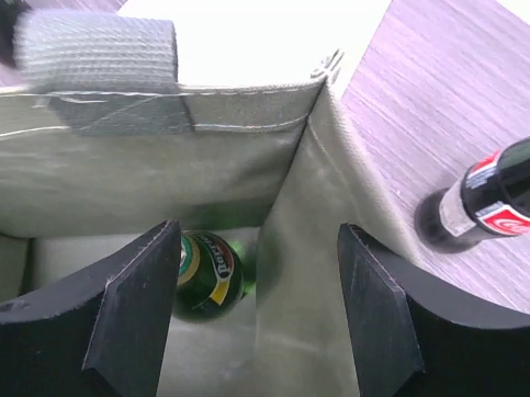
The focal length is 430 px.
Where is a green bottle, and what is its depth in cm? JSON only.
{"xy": [212, 281], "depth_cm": 26.5}
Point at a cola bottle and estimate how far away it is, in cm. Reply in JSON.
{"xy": [529, 183], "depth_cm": 25.3}
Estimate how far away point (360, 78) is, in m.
0.455
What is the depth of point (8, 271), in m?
0.343
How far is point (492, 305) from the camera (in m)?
0.079
